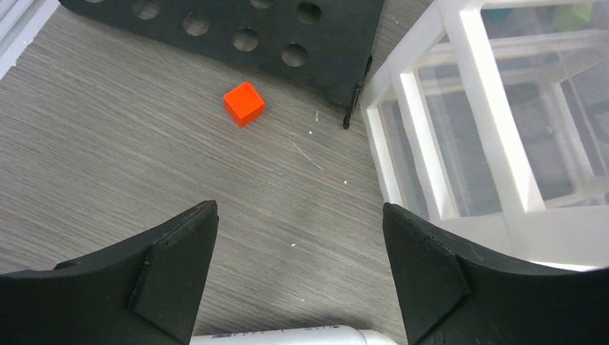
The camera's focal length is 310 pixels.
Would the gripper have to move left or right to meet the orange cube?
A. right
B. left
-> B
